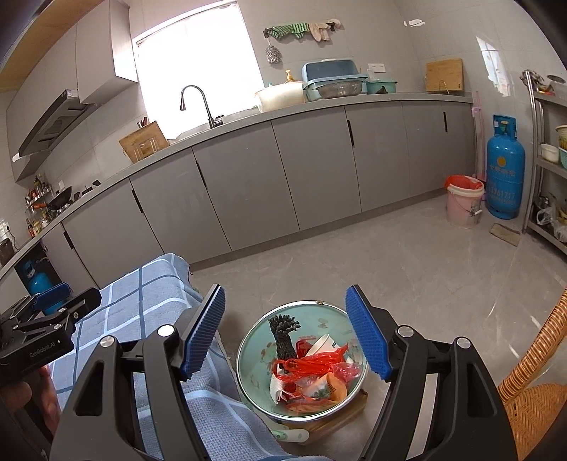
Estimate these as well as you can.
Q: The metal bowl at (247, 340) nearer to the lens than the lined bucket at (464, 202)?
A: Yep
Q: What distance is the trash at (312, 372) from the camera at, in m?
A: About 0.336 m
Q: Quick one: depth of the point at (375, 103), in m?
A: About 0.994 m
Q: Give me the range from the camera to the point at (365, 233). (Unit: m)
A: About 1.224 m
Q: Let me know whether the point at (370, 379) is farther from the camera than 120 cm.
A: Nope
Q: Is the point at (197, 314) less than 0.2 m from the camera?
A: Yep
